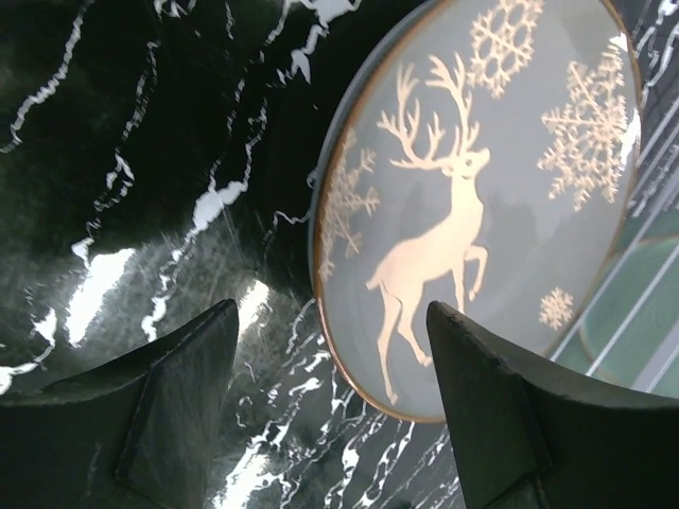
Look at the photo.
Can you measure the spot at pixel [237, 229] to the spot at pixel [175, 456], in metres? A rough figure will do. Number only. 0.11
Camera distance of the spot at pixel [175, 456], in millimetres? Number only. 93
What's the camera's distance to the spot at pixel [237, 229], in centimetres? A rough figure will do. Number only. 19
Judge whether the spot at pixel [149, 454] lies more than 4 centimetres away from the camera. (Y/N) Y
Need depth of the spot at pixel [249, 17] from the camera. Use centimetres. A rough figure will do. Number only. 16
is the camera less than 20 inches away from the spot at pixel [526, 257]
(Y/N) Y
